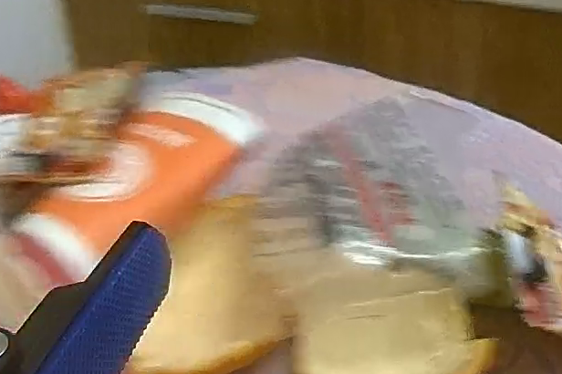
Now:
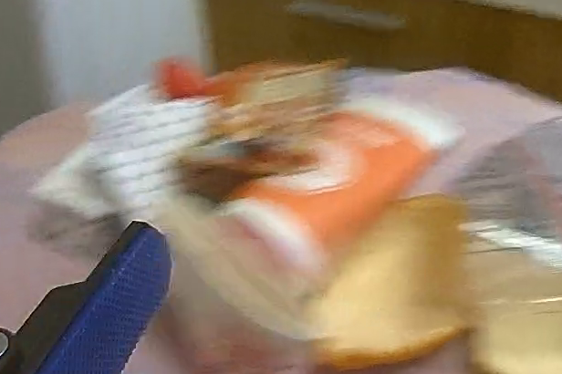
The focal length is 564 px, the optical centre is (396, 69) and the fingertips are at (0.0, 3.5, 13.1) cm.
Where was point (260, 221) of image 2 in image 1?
[43, 236]
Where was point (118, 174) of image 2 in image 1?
out of view
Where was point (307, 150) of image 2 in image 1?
[99, 157]
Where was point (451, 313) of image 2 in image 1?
[263, 322]
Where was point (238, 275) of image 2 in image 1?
[14, 296]
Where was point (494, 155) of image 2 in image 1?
[309, 145]
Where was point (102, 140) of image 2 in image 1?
out of view
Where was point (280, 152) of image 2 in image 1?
[71, 161]
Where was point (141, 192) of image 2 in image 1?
out of view
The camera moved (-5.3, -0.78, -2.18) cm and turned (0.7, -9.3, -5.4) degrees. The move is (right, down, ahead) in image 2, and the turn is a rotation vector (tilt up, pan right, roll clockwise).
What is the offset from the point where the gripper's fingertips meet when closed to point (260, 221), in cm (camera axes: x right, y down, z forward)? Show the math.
Match in image 1: (43, 236)
Lens distortion: too large to triangulate
Depth by eye: about 21.9 cm
Right of the camera: about -5.5 cm
Down from the camera: about 6.2 cm
From the fingertips = (right, down, depth) - fingertips = (-5.5, 6.2, 21.9) - (0.0, 3.5, 13.1) = (-5.5, 2.7, 8.8) cm
Between the fingers? no
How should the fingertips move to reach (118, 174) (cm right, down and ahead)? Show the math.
Match in image 1: out of view, so can't triangulate
Depth by eye: about 24.3 cm
Right of the camera: about -13.3 cm
Down from the camera: about 5.0 cm
From the fingertips = (right, down, depth) - fingertips = (-13.3, 5.0, 24.3) - (0.0, 3.5, 13.1) = (-13.3, 1.5, 11.2) cm
Between the fingers? no
